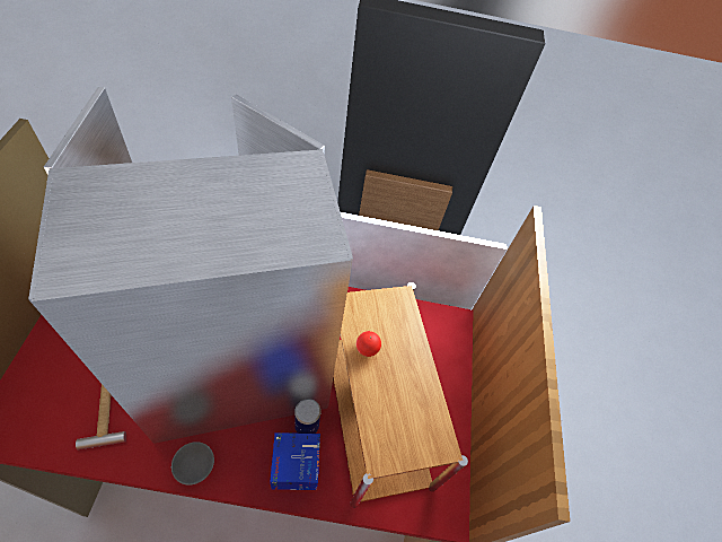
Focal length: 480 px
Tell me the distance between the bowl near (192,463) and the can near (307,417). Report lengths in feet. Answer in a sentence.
Measured in 3D, the distance from the bowl near (192,463) to the can near (307,417) is 1.0 feet.
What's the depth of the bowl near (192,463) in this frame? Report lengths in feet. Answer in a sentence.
The depth of the bowl near (192,463) is 4.1 feet.
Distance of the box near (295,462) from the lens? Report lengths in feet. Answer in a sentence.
The box near (295,462) lies at roughly 3.9 feet from the camera.
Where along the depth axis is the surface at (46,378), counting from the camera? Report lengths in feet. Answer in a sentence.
Relative to the camera, the surface at (46,378) sits at a depth of 4.3 feet.
